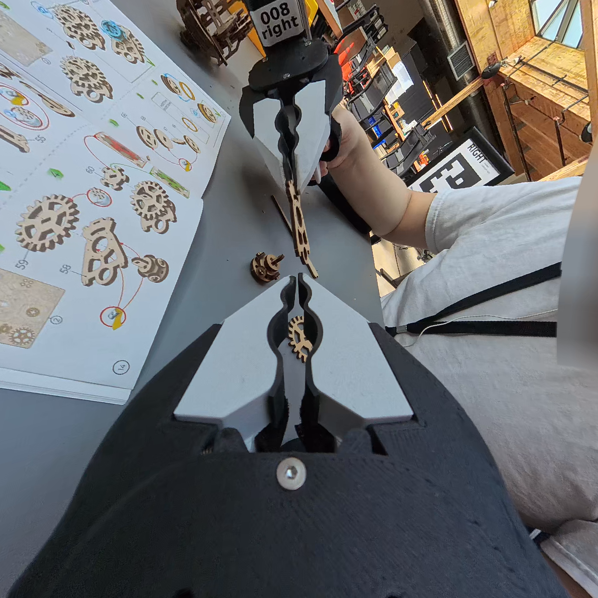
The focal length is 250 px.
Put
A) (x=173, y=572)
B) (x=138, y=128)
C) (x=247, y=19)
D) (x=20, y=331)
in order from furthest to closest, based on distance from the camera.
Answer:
(x=247, y=19), (x=138, y=128), (x=20, y=331), (x=173, y=572)

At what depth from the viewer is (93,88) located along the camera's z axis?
163 mm

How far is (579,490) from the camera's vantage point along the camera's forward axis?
8.19 inches

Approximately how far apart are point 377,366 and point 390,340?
0.047ft

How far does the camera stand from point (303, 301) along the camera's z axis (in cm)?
12.3

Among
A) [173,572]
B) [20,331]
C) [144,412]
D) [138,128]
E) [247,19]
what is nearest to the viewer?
[173,572]

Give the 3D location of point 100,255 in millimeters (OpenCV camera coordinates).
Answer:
(-95, -21, 121)

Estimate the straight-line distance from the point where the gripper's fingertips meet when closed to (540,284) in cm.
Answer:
30.2

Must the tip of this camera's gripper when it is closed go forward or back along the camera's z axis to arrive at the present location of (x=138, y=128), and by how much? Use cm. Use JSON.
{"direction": "forward", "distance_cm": 2.4}

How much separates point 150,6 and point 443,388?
418 millimetres

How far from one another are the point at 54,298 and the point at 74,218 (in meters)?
0.039

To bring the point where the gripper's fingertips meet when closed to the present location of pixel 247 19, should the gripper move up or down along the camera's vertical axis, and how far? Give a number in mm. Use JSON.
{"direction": "up", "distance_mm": 294}

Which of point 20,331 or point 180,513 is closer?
point 180,513

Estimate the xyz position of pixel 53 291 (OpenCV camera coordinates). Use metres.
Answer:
(-0.103, -0.003, 0.106)

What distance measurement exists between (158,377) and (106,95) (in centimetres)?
20.5

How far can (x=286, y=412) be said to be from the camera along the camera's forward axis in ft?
0.577

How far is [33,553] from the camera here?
3.20 inches

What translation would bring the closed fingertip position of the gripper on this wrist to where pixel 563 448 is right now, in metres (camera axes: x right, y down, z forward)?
(0.230, 0.143, 0.064)

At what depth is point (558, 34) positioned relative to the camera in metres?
4.617

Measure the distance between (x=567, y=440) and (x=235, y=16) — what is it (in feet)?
1.731

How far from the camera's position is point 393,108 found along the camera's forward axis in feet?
14.088

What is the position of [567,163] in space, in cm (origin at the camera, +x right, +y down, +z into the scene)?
(503.5, -255.1, 470.8)

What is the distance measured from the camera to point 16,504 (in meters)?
0.083

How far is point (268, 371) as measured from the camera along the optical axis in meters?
0.077

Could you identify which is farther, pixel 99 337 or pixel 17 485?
pixel 99 337

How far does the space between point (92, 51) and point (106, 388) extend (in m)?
0.232

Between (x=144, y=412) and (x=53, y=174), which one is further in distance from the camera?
(x=53, y=174)
